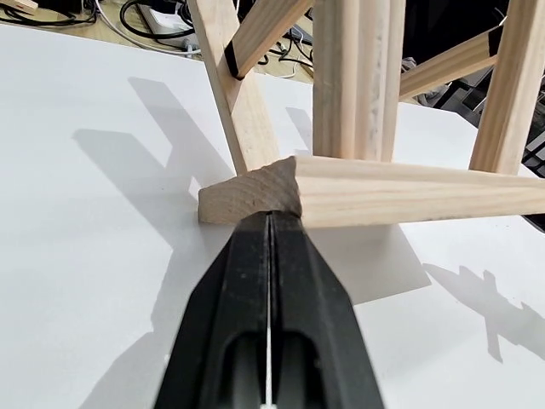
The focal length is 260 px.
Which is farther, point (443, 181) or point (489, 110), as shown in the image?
point (489, 110)

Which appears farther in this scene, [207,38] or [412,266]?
[412,266]

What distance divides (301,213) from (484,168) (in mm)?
146

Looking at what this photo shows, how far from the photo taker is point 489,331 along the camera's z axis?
0.257 m

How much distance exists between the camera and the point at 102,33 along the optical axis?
366 mm

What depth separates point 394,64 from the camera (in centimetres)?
10.0

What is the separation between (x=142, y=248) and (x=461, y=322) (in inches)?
11.55

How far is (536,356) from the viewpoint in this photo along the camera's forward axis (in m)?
0.260

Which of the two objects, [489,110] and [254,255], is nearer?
[254,255]

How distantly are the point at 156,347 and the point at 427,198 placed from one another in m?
0.158

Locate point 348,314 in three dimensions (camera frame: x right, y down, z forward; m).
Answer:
(0.018, 0.024, 0.060)

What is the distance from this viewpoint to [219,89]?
17.0cm

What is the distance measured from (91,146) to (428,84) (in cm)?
28.8

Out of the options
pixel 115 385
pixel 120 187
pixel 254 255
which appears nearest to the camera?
pixel 254 255

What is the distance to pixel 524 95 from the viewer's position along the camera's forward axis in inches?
5.85

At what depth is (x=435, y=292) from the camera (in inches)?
10.35

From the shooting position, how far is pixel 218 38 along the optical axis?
16.8cm

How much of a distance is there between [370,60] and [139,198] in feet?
0.586

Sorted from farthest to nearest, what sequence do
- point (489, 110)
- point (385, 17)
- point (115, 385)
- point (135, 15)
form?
point (135, 15)
point (489, 110)
point (115, 385)
point (385, 17)

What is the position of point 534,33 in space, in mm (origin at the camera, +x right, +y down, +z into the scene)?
(151, -101, 142)

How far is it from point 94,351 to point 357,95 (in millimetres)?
173

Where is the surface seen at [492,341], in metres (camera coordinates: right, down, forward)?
(0.216, 0.127, 0.250)

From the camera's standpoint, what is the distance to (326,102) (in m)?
0.100
